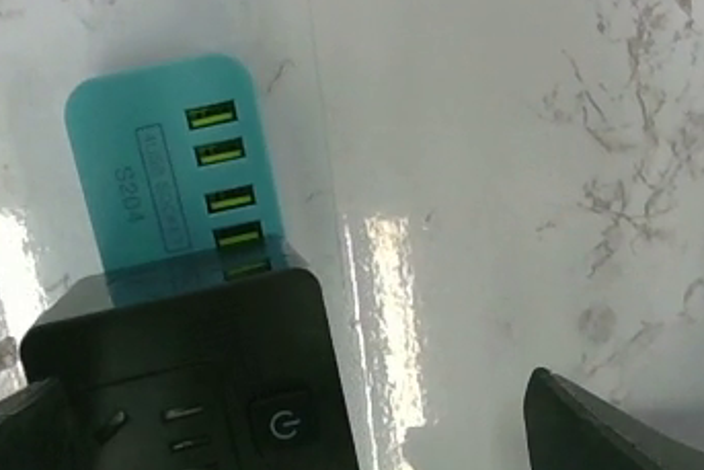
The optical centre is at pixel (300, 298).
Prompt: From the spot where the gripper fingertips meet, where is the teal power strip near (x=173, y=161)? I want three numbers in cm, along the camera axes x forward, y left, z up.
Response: (5.5, 3.1, 5.3)

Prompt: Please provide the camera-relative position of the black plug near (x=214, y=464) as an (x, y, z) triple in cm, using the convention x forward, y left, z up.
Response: (15.8, 1.7, -3.3)

